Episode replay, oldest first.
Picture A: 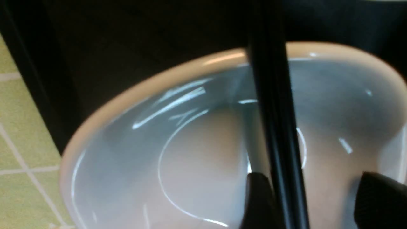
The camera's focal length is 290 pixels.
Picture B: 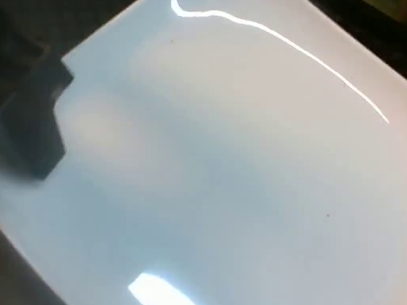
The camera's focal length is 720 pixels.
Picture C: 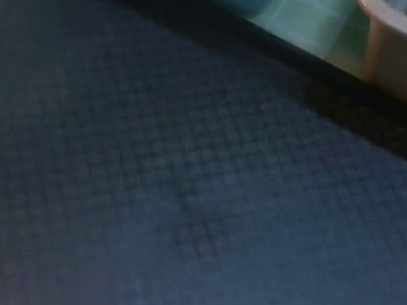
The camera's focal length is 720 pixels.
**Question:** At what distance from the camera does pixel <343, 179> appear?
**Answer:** 462mm

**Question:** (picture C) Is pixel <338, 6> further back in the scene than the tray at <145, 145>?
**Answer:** yep

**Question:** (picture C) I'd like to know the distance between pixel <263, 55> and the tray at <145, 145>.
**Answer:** 111mm

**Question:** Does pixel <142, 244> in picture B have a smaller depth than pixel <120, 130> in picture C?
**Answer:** yep

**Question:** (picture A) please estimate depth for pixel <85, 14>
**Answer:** 100mm

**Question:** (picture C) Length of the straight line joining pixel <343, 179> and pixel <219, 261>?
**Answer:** 101mm

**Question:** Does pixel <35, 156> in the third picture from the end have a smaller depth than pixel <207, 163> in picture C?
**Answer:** yep

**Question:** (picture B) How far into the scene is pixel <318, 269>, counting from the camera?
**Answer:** 382mm

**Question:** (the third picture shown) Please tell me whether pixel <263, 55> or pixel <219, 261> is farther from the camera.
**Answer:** pixel <263, 55>

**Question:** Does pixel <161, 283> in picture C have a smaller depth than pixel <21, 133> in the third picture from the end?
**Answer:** nope

